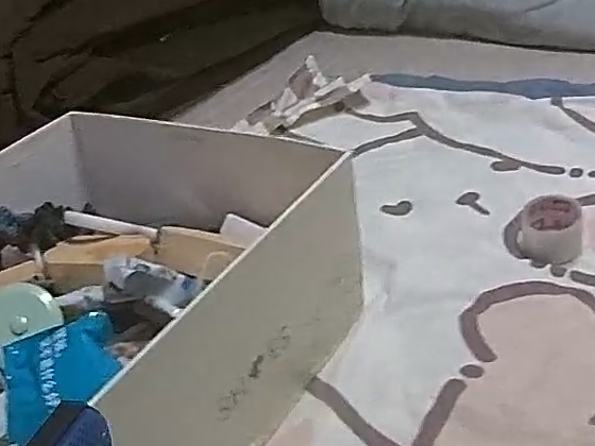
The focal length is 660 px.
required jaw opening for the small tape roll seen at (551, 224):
4.5 centimetres.
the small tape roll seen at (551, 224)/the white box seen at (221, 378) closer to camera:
The white box.
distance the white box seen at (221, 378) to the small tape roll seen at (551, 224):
24.8 centimetres.
